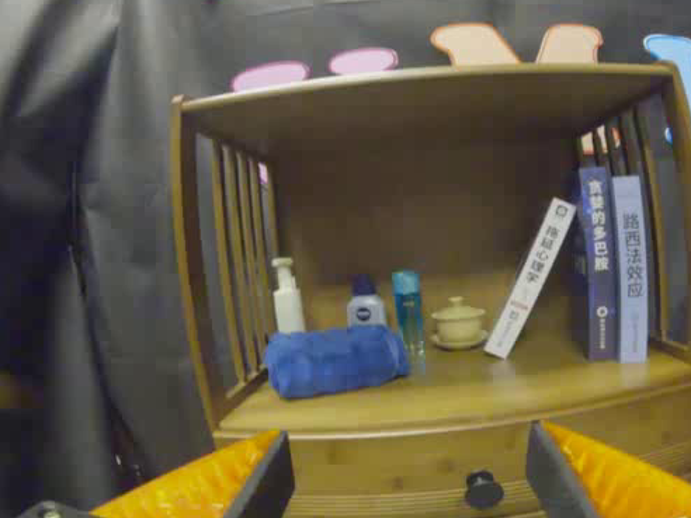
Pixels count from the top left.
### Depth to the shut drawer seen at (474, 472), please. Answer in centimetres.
40.6 cm

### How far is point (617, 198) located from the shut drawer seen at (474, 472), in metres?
0.384 m

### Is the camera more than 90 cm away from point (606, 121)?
Nope

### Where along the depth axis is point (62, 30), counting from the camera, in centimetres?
66.2 cm

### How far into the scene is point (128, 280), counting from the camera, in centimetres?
77.9 cm

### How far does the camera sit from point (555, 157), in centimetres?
71.7 cm

